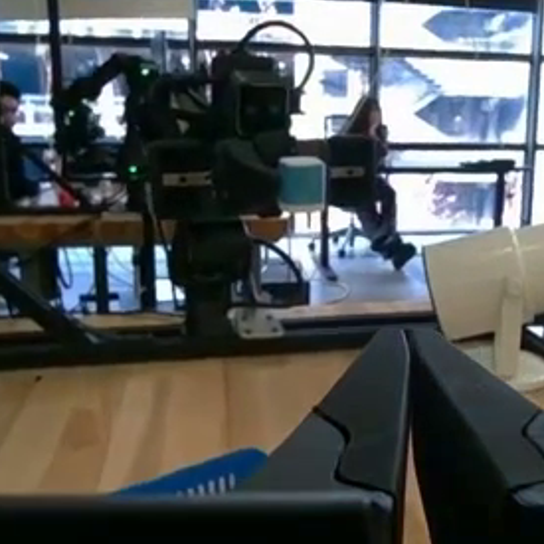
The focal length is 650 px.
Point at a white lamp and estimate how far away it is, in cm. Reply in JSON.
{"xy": [505, 272], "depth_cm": 63.9}
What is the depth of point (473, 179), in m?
4.415
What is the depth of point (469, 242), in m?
0.664
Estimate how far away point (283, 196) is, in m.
0.465
